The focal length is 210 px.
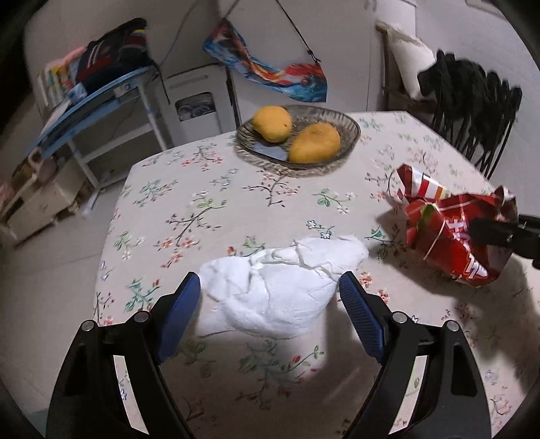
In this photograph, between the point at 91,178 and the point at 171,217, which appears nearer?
the point at 171,217

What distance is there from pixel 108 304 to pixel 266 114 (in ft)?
0.83

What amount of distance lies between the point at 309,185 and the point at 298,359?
5.59 inches

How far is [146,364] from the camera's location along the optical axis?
45 mm

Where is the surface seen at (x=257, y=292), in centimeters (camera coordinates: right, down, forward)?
(-0.6, 4.2, 11.4)

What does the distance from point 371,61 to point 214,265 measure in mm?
1299

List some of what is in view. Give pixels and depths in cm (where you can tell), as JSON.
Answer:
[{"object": "flowered tablecloth", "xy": [209, 216], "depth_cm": 17.2}, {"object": "crumpled red snack wrapper", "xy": [449, 230]}, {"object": "glass bowl", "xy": [351, 130]}, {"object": "blue desk", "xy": [95, 101]}, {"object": "crumpled white tissue", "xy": [280, 290]}]

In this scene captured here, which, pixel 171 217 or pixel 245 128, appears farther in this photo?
pixel 245 128

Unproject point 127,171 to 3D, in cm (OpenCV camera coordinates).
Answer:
(-89.2, -30.3, 107.5)

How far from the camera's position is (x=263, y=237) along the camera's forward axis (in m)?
0.15

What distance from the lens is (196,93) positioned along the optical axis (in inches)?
32.15

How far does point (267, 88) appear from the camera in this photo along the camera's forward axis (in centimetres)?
87.4

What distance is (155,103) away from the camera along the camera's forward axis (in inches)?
32.19

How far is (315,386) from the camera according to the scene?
8.5cm

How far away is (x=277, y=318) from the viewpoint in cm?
10.6

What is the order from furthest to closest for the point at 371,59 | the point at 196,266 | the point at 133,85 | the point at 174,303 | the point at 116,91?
1. the point at 371,59
2. the point at 133,85
3. the point at 116,91
4. the point at 196,266
5. the point at 174,303

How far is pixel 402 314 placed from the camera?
67mm
